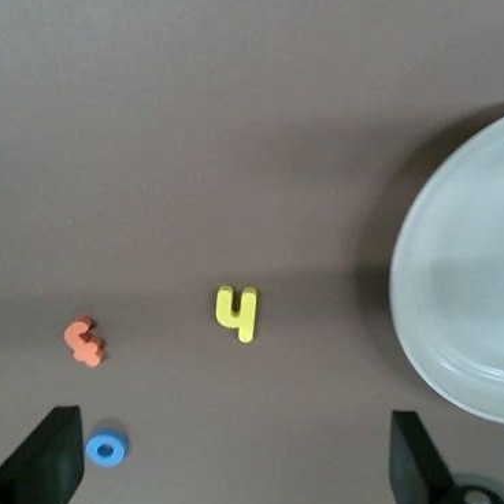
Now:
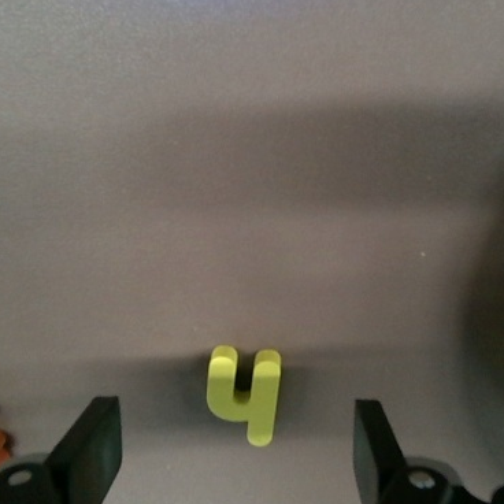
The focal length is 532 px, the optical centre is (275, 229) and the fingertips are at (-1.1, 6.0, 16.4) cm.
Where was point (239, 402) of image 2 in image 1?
[234, 316]
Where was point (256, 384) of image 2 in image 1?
[243, 306]
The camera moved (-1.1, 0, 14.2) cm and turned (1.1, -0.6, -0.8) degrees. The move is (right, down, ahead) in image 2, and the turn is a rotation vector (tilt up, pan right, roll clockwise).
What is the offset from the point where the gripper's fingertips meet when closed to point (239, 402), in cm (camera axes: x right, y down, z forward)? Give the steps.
Match in image 1: (234, 316)
Lens distortion: small
Without the rotation = (234, 316) rotated by (-1.1, 0.6, 0.8) degrees = (238, 326)
Disparity in y = 326 - 402 = -76 px
Pixels from centre = 326 - 229 = 97 px
Depth = (focal length · move down - pixels from centre · move ahead) / disparity = (532 · 0 - 97 · 14.2) / (-76) = (0 - 1377.4) / (-76) = -1377.4 / (-76) = 18.1 cm
Right of the camera = (x - centre x) · depth / focal length = (239 - 275) · 18.1 / 532 = -1.2 cm
Down from the camera = (y - centre y) · depth / focal length = (402 - 229) · 18.1 / 532 = 5.9 cm
From the fingertips = (right, down, depth) - fingertips = (-1.2, 5.9, 18.1) - (-1.1, 6.0, 16.4) = (-0.1, -0.1, 1.7) cm
Between the fingers? no
